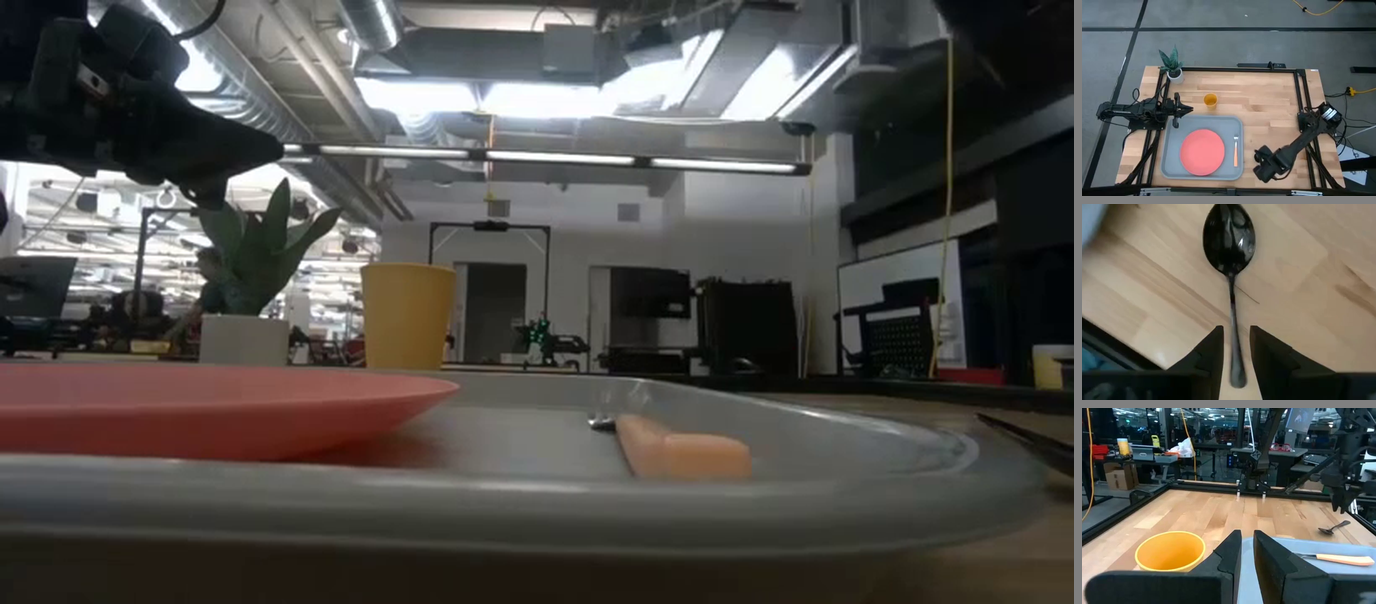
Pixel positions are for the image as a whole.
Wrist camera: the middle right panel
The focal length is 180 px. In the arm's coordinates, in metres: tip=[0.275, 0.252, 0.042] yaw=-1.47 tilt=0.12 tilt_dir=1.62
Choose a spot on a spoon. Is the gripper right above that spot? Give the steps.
Spoon: at (1229, 241)
Going straight down, the gripper lands at: (1240, 305)
Error right in the image ≈ -0.010 m
Error up in the image ≈ 0.052 m
Image right, in the arm's axes = (cos(yaw), sin(yaw)) = (cos(-1.47), sin(-1.47)) = (0.101, -0.995)
Image up, in the arm's axes = (-sin(yaw), cos(yaw)) = (0.995, 0.101)
Move = error right × image right + error up × image up = -0.010 × (0.101, -0.995) + 0.052 × (0.995, 0.101) = (0.051, 0.015) m
New position = tip + move = (0.275, 0.252) + (0.051, 0.015) = (0.326, 0.267) m
Distance to move = √(0.051² + 0.015²) = 0.053 m
Lined up (within 0.02 m)? 0.053 ≥ 0.02, so no
